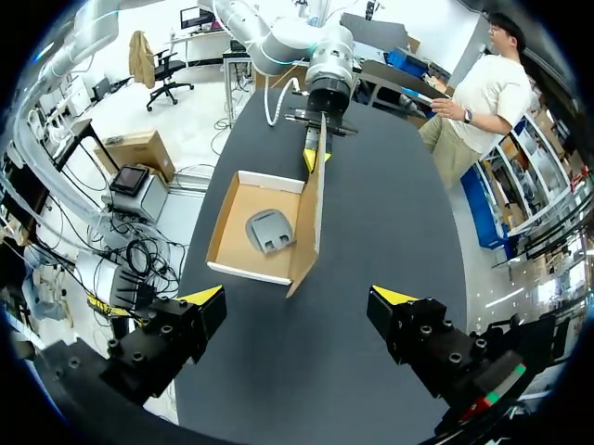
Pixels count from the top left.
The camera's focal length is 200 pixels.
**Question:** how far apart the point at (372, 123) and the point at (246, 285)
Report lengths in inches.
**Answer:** 25.6 in

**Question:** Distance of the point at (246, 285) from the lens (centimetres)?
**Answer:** 32.2 cm

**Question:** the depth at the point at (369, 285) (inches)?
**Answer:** 14.0 in

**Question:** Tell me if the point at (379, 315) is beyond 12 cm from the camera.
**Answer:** no

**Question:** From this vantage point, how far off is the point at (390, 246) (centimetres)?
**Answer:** 39.9 cm

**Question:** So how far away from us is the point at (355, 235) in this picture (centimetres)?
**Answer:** 39.7 cm

